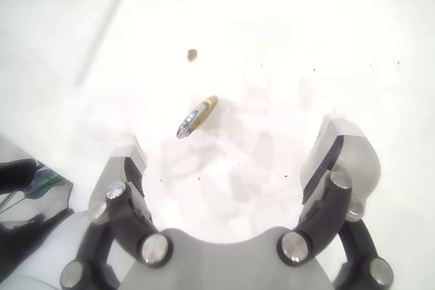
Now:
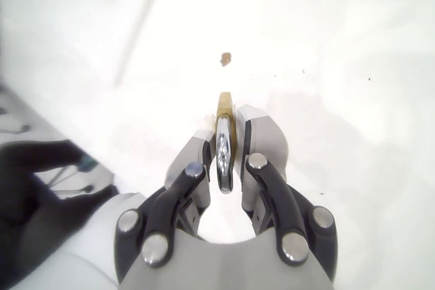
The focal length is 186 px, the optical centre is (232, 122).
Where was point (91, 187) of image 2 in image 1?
[41, 215]
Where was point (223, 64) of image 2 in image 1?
[190, 59]
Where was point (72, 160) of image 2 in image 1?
[21, 184]
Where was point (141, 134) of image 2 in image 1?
[104, 135]
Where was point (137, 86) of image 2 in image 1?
[101, 85]
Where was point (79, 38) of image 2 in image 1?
[38, 37]
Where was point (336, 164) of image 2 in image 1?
[297, 147]
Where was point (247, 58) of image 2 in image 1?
[212, 54]
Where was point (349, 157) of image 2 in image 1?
[307, 139]
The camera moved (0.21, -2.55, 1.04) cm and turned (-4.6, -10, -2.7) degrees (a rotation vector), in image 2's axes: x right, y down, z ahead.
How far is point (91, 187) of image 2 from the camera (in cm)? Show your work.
Match in image 1: (41, 215)
Lens distortion: too large to triangulate
Estimated depth ≈ 126.2 cm
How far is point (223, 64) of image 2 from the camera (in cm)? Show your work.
Match in image 1: (190, 59)
Lens distortion: small
With the camera's turn undone = (190, 59) rotated by (4.6, 10, 2.7) degrees = (226, 42)
Disparity in y = 42 − 64 = -22 px
Pixels from centre = 42 − 122 = -80 px
Depth = (focal length × move down − pixels from centre × move ahead) ÷ disparity = (186 × (-2.55) − (-80) × 1.04) ÷ (-22) = (-474.3 − (-83.2)) ÷ (-22) = -391.1 ÷ (-22) = 17.8 cm
